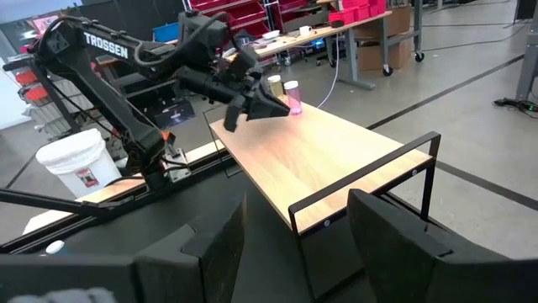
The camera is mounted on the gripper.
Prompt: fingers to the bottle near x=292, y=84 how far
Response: 44.9 centimetres

